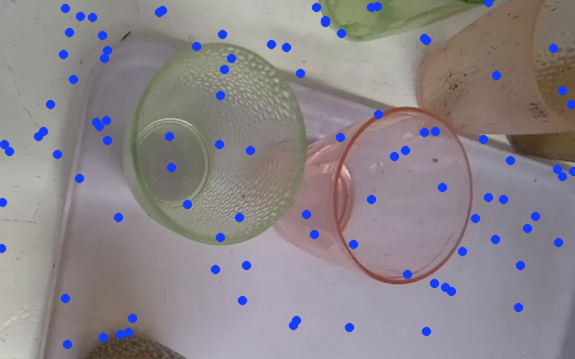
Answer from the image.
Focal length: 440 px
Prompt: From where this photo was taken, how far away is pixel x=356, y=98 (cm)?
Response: 31.2

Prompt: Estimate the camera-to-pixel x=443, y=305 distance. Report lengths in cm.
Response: 33.8

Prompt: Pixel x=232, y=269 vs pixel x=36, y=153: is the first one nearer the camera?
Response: no

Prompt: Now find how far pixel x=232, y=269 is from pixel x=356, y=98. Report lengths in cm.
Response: 12.9

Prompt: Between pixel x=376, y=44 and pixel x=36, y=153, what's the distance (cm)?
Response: 21.9

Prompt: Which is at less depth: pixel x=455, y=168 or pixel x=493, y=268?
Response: pixel x=455, y=168

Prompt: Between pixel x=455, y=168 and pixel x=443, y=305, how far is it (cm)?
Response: 13.1

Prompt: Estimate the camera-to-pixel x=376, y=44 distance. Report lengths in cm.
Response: 32.0

